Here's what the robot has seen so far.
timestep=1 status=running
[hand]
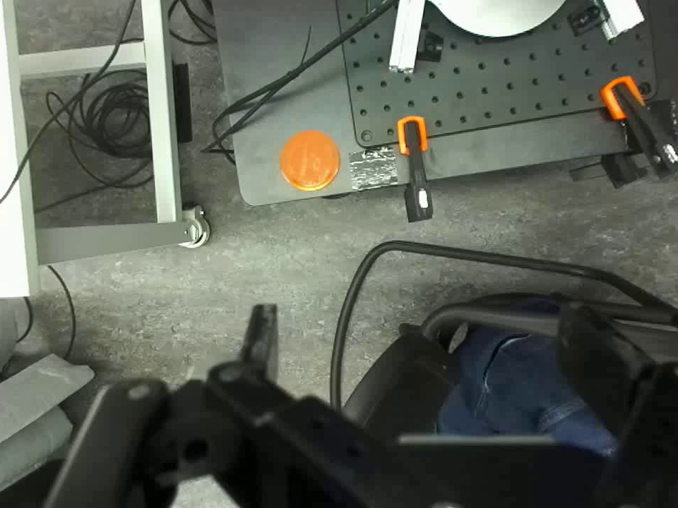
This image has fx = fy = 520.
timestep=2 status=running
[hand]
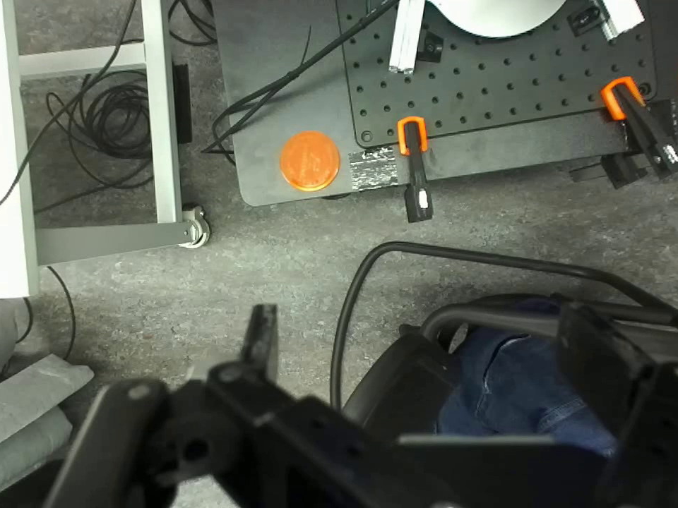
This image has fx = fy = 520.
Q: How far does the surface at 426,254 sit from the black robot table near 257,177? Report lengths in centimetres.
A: ~78.0 cm.
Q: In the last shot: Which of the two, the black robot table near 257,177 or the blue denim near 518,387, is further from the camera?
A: The blue denim.
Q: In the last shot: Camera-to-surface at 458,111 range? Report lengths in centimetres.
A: ~58.2 cm.
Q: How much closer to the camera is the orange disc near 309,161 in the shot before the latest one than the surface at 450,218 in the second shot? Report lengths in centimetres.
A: 71.2 cm.
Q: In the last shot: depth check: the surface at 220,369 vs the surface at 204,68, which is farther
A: The surface at 204,68.
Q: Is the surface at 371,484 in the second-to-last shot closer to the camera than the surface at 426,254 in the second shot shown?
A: Yes.
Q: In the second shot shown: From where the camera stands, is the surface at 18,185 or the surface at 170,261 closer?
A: The surface at 18,185.
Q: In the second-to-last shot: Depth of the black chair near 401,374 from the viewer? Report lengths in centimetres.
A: ~44.9 cm.
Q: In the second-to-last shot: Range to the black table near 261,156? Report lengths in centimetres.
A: ~62.4 cm.
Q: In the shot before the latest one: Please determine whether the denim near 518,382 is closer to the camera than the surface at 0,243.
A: No.
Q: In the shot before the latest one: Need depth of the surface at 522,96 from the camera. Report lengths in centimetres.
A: ~57.4 cm.
